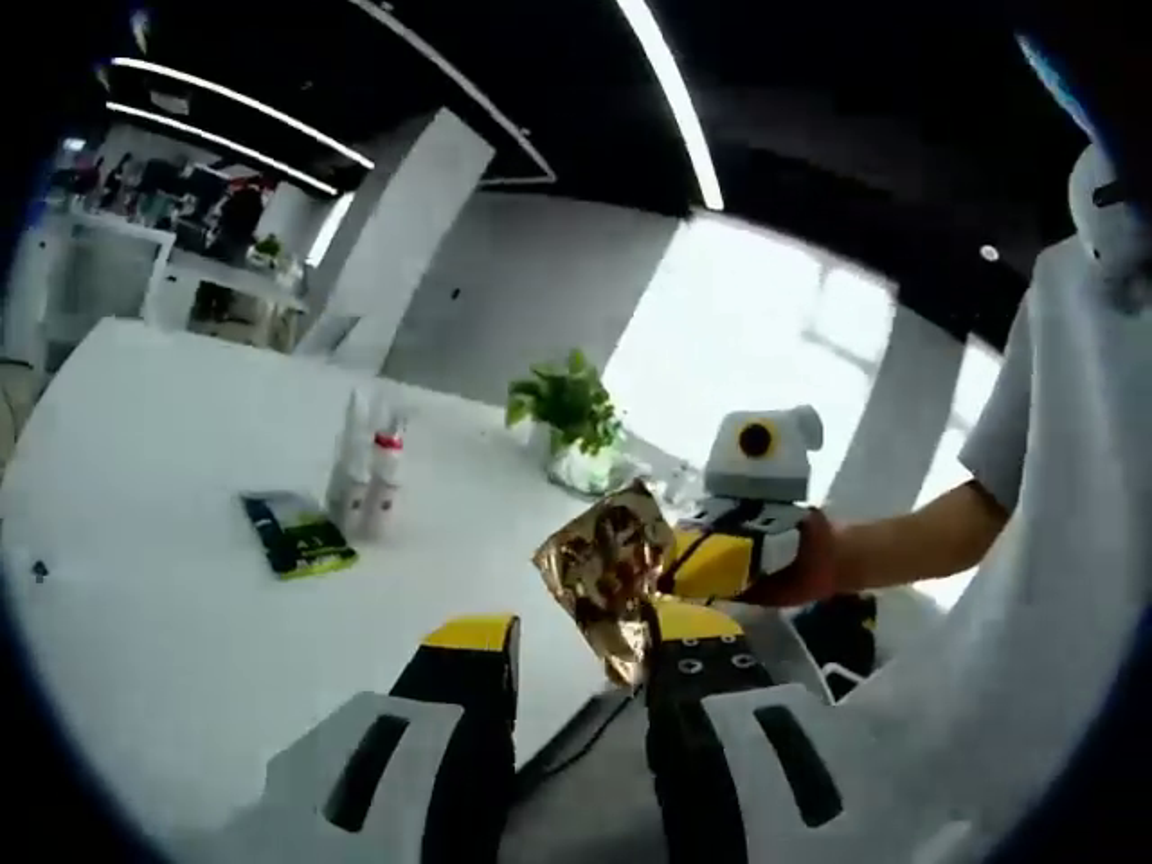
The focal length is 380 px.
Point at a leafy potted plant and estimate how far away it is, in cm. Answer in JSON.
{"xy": [566, 396], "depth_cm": 121.2}
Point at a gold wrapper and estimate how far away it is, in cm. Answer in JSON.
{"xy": [602, 566], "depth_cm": 13.1}
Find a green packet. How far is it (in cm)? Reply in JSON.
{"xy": [306, 544], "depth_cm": 33.5}
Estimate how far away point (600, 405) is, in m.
1.231
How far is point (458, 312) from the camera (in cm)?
332.5
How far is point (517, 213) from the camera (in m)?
3.239
